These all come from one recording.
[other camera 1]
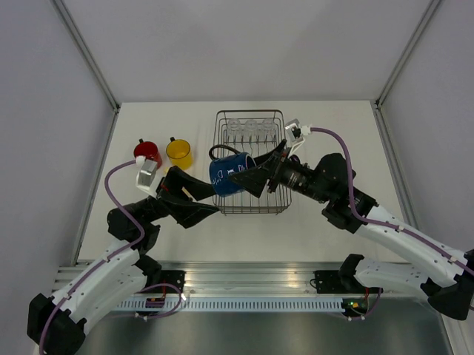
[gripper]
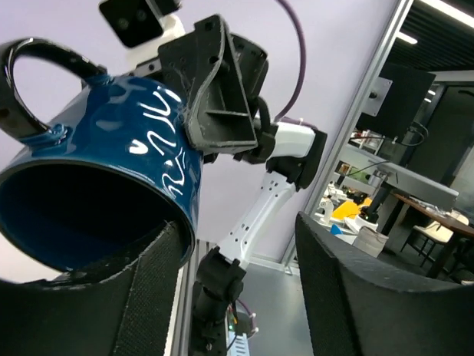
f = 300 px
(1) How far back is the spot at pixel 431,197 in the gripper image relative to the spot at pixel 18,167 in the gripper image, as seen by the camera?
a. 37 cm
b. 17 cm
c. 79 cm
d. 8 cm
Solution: c
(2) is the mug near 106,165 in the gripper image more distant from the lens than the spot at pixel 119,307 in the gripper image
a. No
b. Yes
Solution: b
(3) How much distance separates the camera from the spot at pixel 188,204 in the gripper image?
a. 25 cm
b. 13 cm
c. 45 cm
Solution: b
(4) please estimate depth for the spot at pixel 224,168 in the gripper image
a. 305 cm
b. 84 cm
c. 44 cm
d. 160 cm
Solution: b
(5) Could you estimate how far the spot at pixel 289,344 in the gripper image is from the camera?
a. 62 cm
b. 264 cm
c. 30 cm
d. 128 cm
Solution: a
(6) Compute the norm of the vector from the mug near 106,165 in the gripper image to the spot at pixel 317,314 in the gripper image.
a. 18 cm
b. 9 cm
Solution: b
